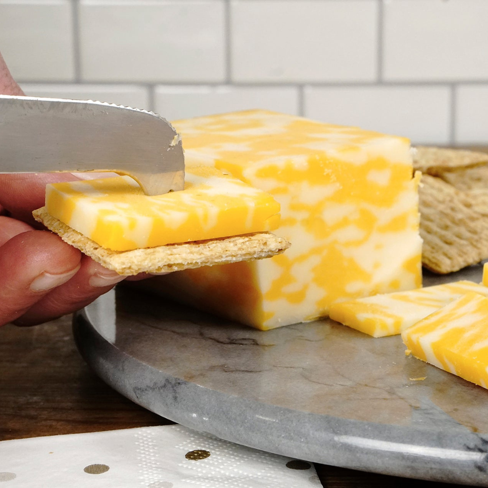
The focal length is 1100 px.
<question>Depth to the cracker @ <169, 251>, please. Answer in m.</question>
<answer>Approximately 0.246 m.</answer>
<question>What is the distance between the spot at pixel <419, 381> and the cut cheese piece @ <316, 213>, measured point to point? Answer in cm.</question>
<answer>Approximately 6.2 cm.</answer>
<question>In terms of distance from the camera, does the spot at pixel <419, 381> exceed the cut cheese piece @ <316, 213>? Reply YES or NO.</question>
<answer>NO.</answer>
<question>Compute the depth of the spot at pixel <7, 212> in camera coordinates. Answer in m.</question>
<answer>Approximately 0.309 m.</answer>
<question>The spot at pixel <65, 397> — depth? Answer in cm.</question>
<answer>Approximately 27.4 cm.</answer>
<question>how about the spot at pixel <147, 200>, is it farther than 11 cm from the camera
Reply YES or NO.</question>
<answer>YES.</answer>
